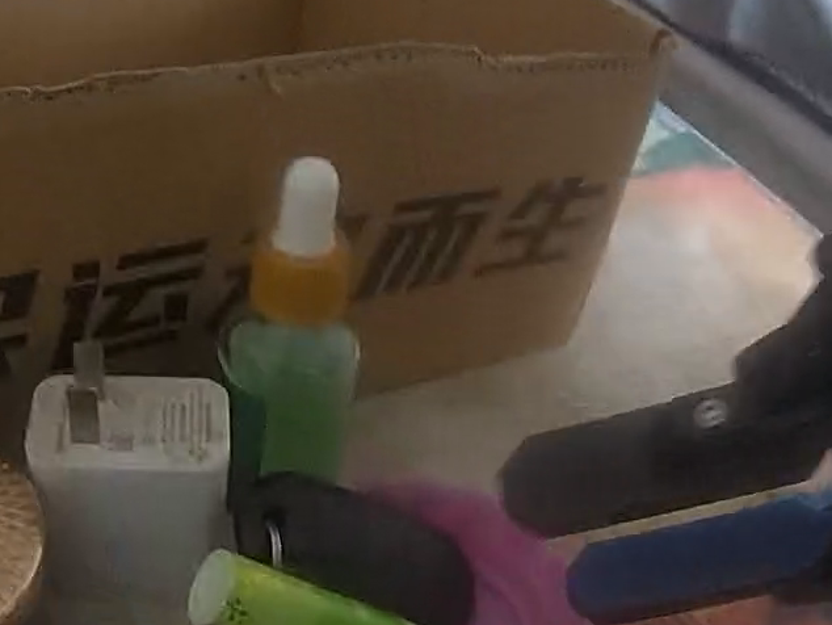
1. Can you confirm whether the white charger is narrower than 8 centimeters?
yes
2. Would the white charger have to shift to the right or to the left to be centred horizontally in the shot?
right
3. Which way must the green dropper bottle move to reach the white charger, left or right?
left
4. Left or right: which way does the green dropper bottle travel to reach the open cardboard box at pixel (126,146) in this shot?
left
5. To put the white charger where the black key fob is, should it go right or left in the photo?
right
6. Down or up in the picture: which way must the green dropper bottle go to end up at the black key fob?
down
